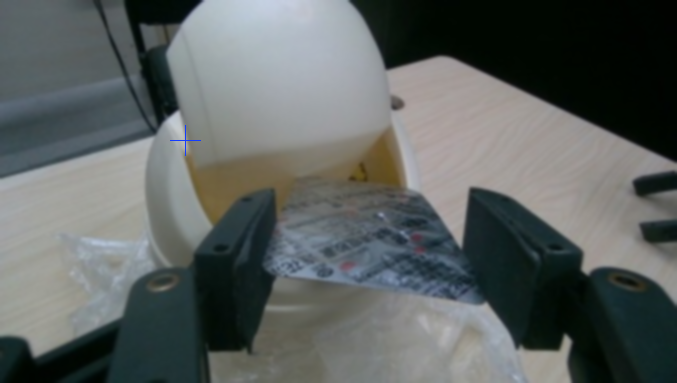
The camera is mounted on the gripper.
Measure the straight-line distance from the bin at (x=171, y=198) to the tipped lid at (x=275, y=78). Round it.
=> The bin at (x=171, y=198) and the tipped lid at (x=275, y=78) are 2 inches apart.
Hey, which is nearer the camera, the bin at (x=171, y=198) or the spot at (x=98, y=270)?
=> Checking the bin at (x=171, y=198) against the spot at (x=98, y=270), the one with less depth is the bin at (x=171, y=198).
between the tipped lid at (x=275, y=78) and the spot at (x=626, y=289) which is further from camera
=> Between the tipped lid at (x=275, y=78) and the spot at (x=626, y=289), the greater distance from the camera belongs to the tipped lid at (x=275, y=78).
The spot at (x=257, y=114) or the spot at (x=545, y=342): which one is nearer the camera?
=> Between the spot at (x=545, y=342) and the spot at (x=257, y=114), the nearer to the camera turns out to be the spot at (x=545, y=342).
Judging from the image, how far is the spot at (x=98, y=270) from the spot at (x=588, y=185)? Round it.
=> The spot at (x=98, y=270) and the spot at (x=588, y=185) are 21 inches apart.
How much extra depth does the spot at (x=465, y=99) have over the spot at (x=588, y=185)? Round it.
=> The distance from the camera to the spot at (x=465, y=99) exceeds that to the spot at (x=588, y=185) by 5 inches.
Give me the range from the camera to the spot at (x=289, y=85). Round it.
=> Relative to the camera, the spot at (x=289, y=85) sits at a depth of 5 inches.
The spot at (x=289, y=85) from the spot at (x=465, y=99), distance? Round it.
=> The direct distance between the spot at (x=289, y=85) and the spot at (x=465, y=99) works out to 20 inches.
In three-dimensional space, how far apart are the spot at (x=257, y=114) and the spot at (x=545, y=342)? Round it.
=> Straight-line distance, the spot at (x=257, y=114) to the spot at (x=545, y=342): 4 inches.
